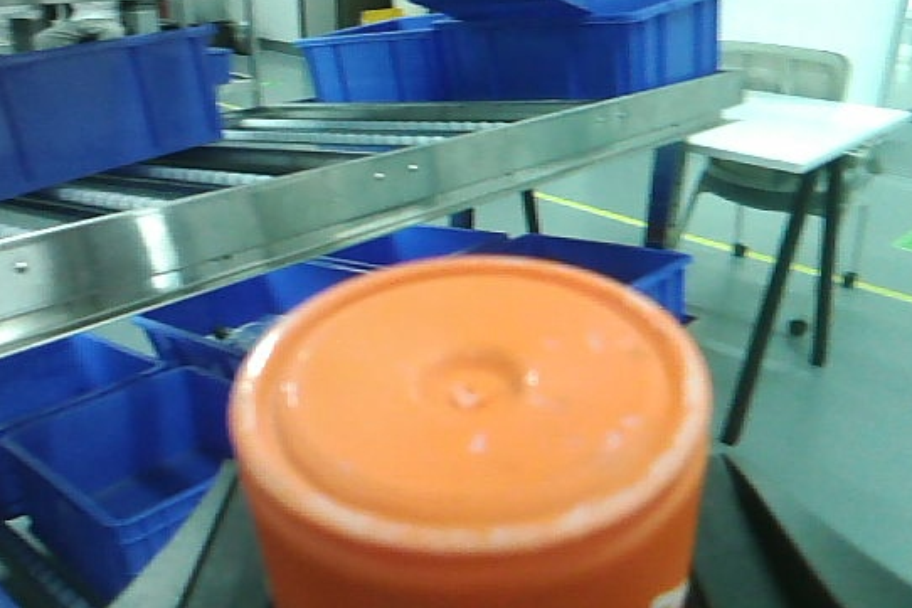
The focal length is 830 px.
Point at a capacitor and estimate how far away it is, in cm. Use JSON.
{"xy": [471, 448], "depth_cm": 7.4}
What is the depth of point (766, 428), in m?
2.55
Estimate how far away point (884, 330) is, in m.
3.17
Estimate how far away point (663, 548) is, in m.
0.07
